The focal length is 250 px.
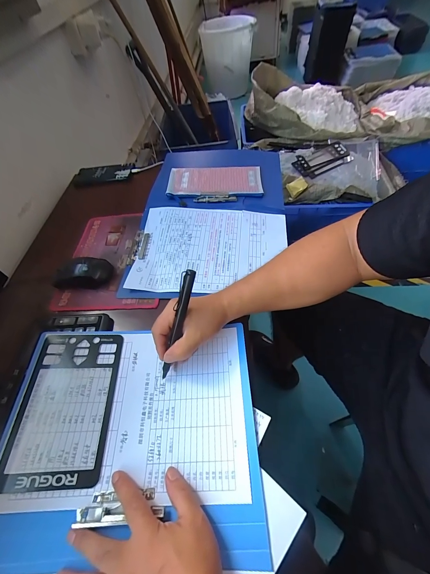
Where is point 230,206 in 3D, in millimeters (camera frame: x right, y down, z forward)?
(34, -178, 559)

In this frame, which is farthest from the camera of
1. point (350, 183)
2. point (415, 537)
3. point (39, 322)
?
point (350, 183)

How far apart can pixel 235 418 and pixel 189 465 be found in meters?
0.076

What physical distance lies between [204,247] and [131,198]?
331mm

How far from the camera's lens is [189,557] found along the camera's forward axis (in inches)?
9.05

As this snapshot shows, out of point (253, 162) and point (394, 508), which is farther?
point (253, 162)

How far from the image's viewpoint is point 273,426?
0.856 meters

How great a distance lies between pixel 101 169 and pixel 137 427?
0.678 metres

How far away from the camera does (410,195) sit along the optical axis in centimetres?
27.2

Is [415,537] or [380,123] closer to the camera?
[415,537]

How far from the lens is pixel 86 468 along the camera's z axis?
305mm

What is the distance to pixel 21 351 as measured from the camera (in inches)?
15.93

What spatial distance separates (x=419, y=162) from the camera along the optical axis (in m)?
1.205

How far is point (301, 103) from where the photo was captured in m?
1.256

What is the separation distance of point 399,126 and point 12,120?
1.589 m

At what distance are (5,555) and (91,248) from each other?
46.5 centimetres

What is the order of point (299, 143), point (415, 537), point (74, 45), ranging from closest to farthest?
point (415, 537)
point (74, 45)
point (299, 143)

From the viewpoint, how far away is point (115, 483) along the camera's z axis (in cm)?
29.0

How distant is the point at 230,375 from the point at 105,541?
21.3 centimetres

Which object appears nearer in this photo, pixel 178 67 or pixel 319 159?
pixel 319 159

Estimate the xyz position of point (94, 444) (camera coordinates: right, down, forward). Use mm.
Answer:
(-152, 198, 320)

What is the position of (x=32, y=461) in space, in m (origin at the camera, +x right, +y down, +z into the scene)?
(-0.218, 0.208, 0.304)

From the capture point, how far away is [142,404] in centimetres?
34.8
